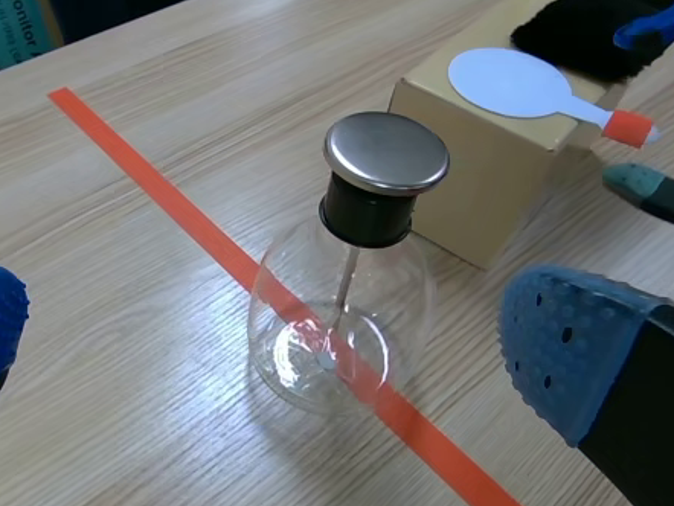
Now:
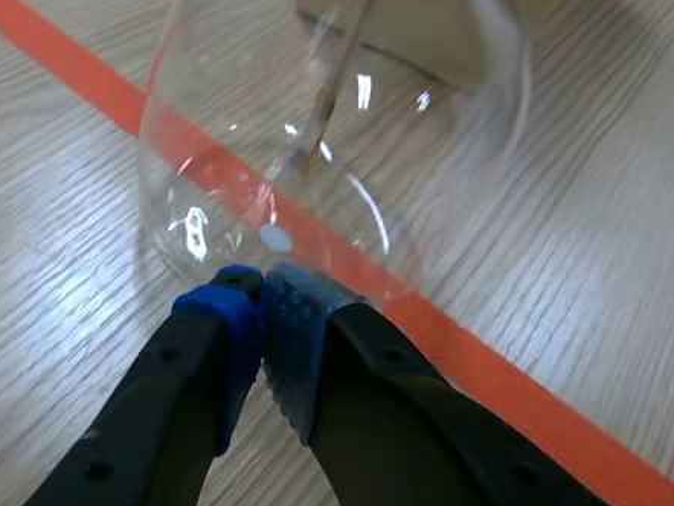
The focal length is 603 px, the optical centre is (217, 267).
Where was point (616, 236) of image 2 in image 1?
hidden
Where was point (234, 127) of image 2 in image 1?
[308, 292]
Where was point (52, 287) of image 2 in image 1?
[202, 380]
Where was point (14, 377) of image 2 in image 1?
[182, 424]
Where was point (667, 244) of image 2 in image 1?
hidden
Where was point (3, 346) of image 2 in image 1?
[178, 408]
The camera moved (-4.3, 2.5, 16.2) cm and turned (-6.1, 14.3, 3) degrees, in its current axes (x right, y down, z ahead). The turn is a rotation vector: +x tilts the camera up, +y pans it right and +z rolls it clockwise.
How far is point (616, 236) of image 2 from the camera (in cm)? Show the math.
Match in image 1: hidden, so can't triangulate
Estimated depth ~ 22.2 cm
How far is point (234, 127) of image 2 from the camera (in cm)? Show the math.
Match in image 1: (308, 292)
Lens distortion: small
Without the rotation = (308, 292) rotated by (6.1, -14.3, -3) degrees = (156, 227)
Shift in y = 227 - 127 = 100 px
Pixels from centre = 227 - 267 = -40 px
Depth = (focal length * move down - pixels from centre * move ahead) / shift = (603 * 2.5 - (-40) * 16.2) / 100 = (1507.5 - (-648)) / 100 = 2155.5 / 100 = 21.6 cm
